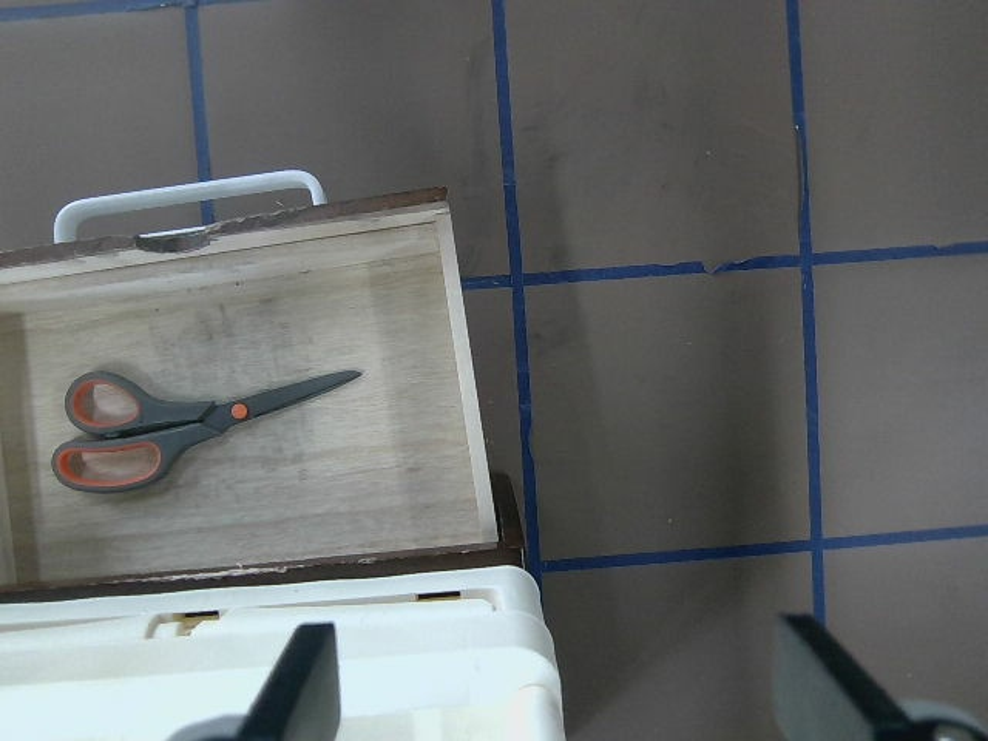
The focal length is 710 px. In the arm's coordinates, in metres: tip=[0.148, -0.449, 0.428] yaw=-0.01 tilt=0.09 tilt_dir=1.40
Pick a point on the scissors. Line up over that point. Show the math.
Scissors: at (142, 431)
Where the gripper would land: (506, 438)
Offset right in the image ≈ -0.237 m
Offset up in the image ≈ 0.021 m
Image right, in the arm's axes = (cos(yaw), sin(yaw)) = (cos(-0.01), sin(-0.01)) = (1.000, -0.010)
Image up, in the arm's axes = (-sin(yaw), cos(yaw)) = (0.010, 1.000)
Move = offset right × image right + offset up × image up = -0.237 × (1.000, -0.010) + 0.021 × (0.010, 1.000) = (-0.237, 0.023) m
New position = tip + move = (0.148, -0.449) + (-0.237, 0.023) = (-0.089, -0.426) m
Length of the move = √((-0.237)² + 0.023²) = 0.238 m
Already lined up (within 0.02 m)? 0.238 ≥ 0.02, so no
